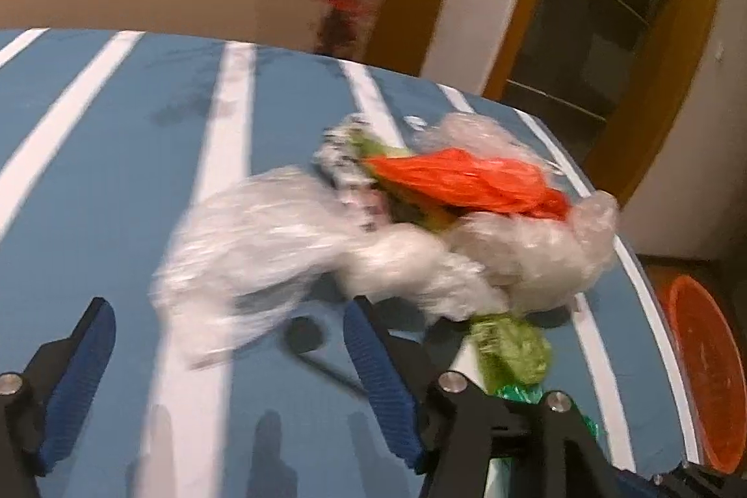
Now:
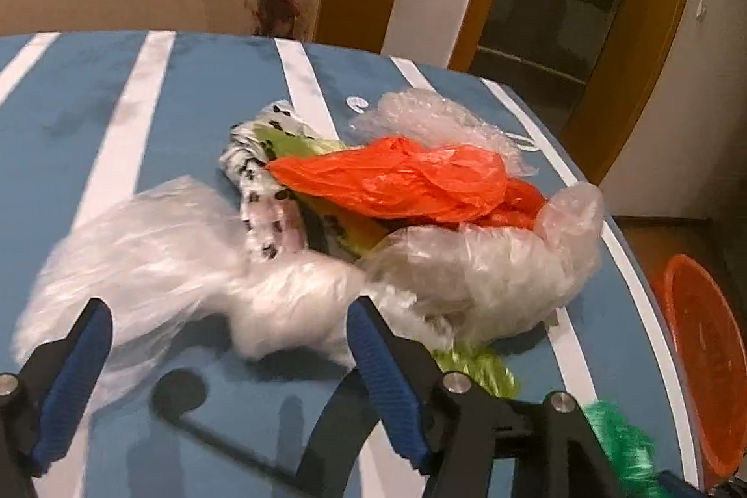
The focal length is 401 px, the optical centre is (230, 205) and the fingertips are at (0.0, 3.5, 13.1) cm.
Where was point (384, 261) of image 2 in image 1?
[457, 237]
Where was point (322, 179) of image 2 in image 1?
[411, 174]
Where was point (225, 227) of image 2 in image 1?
[335, 205]
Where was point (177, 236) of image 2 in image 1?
[298, 209]
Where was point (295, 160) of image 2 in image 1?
[385, 159]
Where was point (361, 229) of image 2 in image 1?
[437, 214]
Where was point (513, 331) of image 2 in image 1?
[547, 306]
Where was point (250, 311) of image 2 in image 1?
[365, 267]
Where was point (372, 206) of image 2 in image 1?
[449, 195]
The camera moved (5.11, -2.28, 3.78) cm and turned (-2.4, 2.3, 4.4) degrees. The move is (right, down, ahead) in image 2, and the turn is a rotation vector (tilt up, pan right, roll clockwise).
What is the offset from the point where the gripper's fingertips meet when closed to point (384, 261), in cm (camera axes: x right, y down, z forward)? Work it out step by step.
Match in image 1: (457, 237)
Lens distortion: large, but it has little effect on this depth
Without the rotation = (457, 237) rotated by (2.4, -2.3, -4.4) degrees = (437, 203)
Disparity in y = 203 - 261 = -58 px
Pixels from centre = 203 - 205 = -2 px
Depth = (focal length × move down - pixels from centre × move ahead) / disparity = (401 × (-2.28) - (-2) × 3.78) / (-58) = (-914.28 - (-7.56)) / (-58) = -906.72 / (-58) = 15.6 cm
Right of the camera ≈ 6.4 cm
Down from the camera ≈ 2.3 cm
From the fingertips = (right, down, depth) - fingertips = (6.4, 2.3, 15.6) - (0.0, 3.5, 13.1) = (6.4, -1.2, 2.5) cm
Between the fingers? no
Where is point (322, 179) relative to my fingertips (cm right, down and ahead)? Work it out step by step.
Match in image 1: (411, 174)
Lens distortion: too large to triangulate
Estimated depth ≈ 17.8 cm
Right of the camera = (x - centre x) × depth / focal length = (322 - 230) × 17.8 / 401 = 4.1 cm
Down from the camera = (y - centre y) × depth / focal length = (179 - 205) × 17.8 / 401 = -1.2 cm
From the fingertips = (right, down, depth) - fingertips = (4.1, -1.2, 17.8) - (0.0, 3.5, 13.1) = (4.1, -4.7, 4.7) cm
Between the fingers? no
